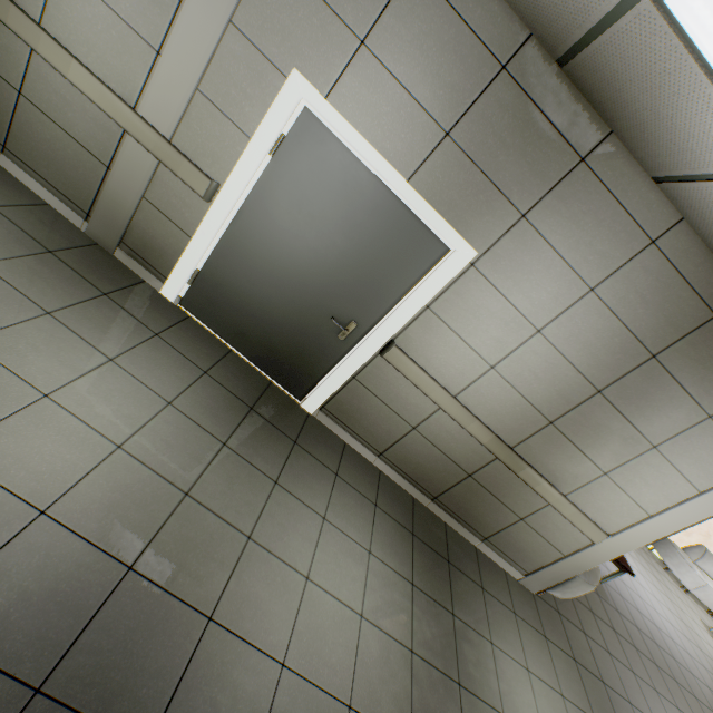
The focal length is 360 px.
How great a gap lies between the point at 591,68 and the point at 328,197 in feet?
5.86

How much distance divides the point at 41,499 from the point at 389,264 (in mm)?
2631

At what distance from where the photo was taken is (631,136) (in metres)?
2.24

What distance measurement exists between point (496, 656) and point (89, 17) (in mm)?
6029

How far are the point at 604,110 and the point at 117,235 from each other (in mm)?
3849

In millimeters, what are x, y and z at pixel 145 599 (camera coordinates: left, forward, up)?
(1055, 1782, -1217)

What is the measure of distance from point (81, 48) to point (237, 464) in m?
3.30

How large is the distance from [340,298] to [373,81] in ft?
5.12

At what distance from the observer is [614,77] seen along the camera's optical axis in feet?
6.36

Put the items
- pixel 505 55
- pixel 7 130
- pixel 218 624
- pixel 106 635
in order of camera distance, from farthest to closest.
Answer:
pixel 7 130 > pixel 505 55 > pixel 218 624 > pixel 106 635

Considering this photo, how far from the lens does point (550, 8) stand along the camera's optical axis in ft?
6.26

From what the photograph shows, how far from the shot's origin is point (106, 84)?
8.92 ft

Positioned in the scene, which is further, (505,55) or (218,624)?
(505,55)

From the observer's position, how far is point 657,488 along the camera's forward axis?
347 cm

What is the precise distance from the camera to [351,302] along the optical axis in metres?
3.13

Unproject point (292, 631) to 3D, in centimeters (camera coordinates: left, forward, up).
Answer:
(39, 215, -166)

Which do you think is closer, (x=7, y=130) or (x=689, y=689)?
(x=7, y=130)

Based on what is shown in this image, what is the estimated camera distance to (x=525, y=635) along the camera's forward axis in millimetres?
3648

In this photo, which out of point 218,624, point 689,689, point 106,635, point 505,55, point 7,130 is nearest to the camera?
point 106,635

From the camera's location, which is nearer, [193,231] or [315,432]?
[193,231]

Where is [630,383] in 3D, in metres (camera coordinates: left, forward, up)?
(-2.36, 3.08, -0.24)

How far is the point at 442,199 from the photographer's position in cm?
271

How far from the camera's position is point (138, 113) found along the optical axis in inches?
108
